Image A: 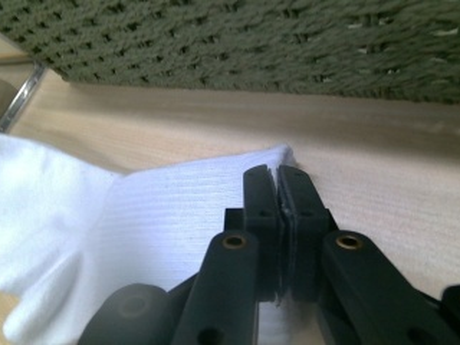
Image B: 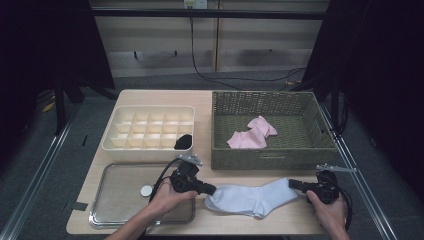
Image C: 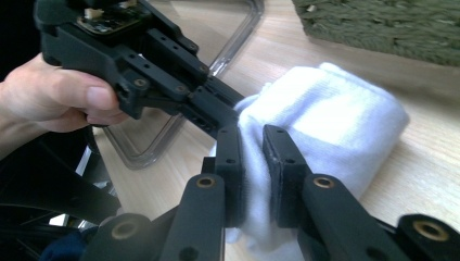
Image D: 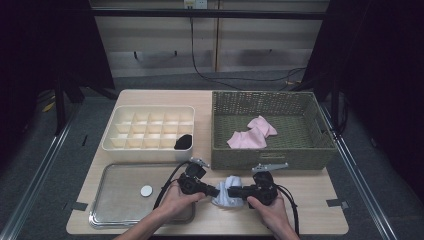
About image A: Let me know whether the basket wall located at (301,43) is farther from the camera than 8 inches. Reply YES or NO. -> NO
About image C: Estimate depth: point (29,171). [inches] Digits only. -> 14.2
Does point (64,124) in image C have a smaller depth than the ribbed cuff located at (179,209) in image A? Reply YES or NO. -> NO
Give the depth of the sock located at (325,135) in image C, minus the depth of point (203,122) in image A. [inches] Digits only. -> -3.6
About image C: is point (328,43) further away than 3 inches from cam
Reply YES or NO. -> YES
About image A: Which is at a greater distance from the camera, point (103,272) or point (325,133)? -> point (103,272)
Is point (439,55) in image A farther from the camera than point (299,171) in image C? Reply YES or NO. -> YES
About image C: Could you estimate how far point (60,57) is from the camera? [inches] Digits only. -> 5.1
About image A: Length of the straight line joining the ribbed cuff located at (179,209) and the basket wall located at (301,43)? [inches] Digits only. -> 3.4
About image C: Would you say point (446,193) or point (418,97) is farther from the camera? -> point (418,97)
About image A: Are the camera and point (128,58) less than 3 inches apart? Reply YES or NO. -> NO
